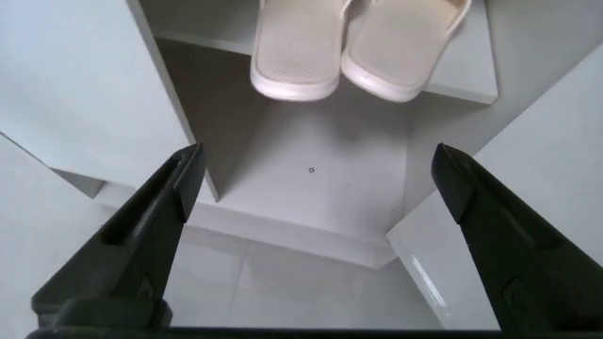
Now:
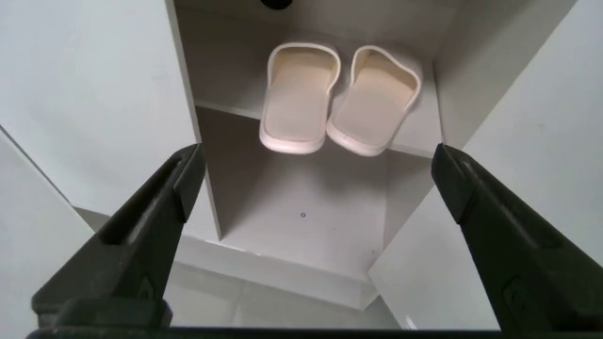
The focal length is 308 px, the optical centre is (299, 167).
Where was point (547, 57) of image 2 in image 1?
out of view
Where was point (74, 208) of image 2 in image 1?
[52, 170]
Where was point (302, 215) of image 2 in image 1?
[310, 170]
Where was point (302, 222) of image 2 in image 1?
[310, 179]
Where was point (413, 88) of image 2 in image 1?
[458, 6]
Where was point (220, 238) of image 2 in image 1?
[218, 200]
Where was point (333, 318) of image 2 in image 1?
[345, 277]
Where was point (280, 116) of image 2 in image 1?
[278, 49]
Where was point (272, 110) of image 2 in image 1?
[267, 42]
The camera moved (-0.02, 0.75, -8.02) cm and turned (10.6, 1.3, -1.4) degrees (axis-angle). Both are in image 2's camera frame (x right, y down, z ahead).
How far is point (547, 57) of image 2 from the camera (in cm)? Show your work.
Same point in image 1: out of view, so can't triangulate
Depth by eye ~ 18.3 cm
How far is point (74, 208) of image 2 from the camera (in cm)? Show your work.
Same point in image 1: (52, 170)
Lens distortion: small
Without the rotation = (52, 170) rotated by (-10.6, -1.3, 1.4) degrees = (35, 222)
Shift in x = 35 - 74 = -39 px
Pixels from centre = 35 - 299 = -264 px
Depth = (focal length * move right - pixels from centre * move ahead) / shift = (308 * (-0.02) - (-264) * (-8.02)) / (-39) = (-6.16 - 2117.28) / (-39) = -2123.44 / (-39) = 54.4 cm
